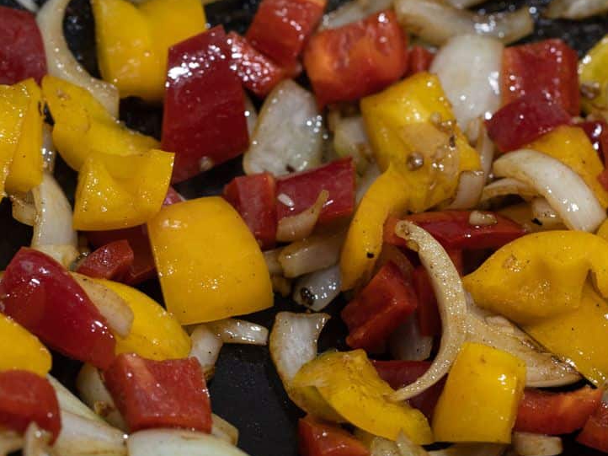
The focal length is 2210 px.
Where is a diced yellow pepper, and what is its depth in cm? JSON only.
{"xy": [546, 275], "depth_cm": 53.3}
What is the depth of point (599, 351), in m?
0.537
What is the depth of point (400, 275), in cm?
54.5
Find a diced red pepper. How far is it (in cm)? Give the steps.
Position in the image: (203, 104)
Opposite edges: (201, 171), (205, 30)
Size in the image = √((205 - 201)² + (171 - 30)²) = 141 px
Physical size ≈ 3.7 cm
Distance = focal length · physical size / size in the image = 2210 · 3.7 / 141 = 58.0 cm
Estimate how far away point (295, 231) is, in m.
0.557
